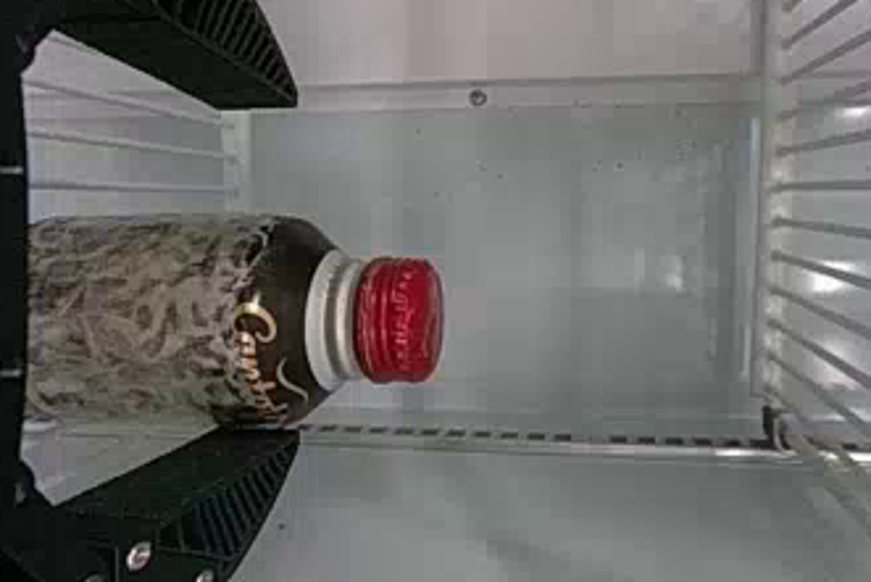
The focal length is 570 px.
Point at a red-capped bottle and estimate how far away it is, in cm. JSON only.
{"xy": [211, 314], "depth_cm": 14.6}
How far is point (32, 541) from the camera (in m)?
0.077
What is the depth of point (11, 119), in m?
0.074
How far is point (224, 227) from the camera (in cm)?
16.2
